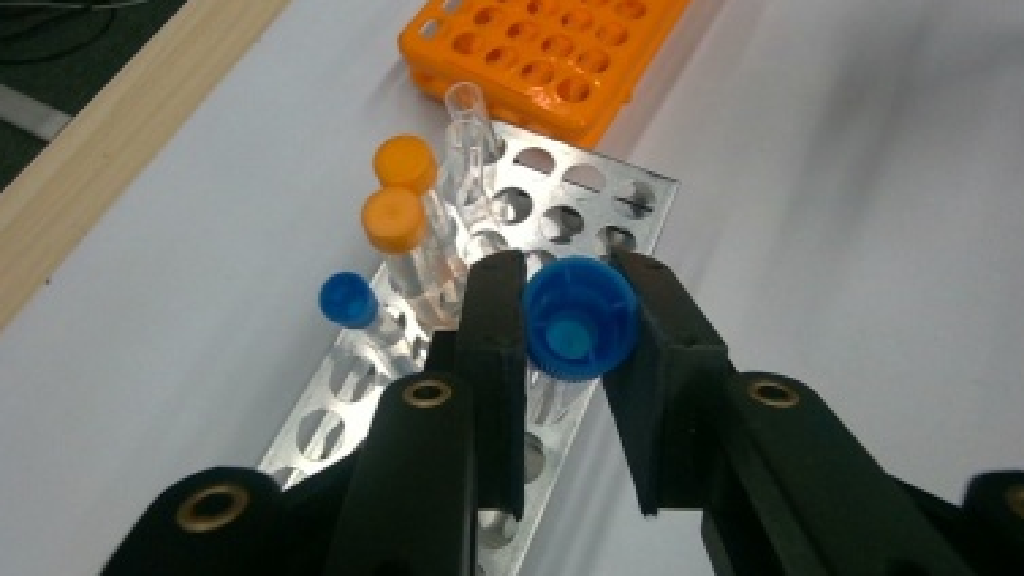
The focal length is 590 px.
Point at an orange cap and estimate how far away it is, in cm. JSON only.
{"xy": [392, 210], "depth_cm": 19.5}
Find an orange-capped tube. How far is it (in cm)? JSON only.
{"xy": [427, 283], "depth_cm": 23.2}
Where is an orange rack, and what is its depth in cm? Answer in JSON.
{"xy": [544, 23], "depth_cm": 33.2}
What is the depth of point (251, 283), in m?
0.327
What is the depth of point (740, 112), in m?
0.360
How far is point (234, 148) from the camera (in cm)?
36.6
